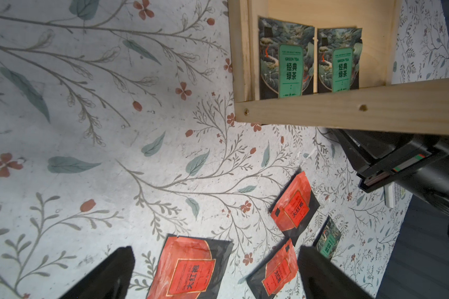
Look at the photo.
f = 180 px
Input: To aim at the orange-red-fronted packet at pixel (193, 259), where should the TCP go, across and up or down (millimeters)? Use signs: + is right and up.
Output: (-21, -94)
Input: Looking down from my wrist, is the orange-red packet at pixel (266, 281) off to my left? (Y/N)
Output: N
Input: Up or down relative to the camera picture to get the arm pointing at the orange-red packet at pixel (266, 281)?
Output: down
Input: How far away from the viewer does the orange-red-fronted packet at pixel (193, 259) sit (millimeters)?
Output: 192
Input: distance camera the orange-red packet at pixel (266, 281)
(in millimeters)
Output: 255
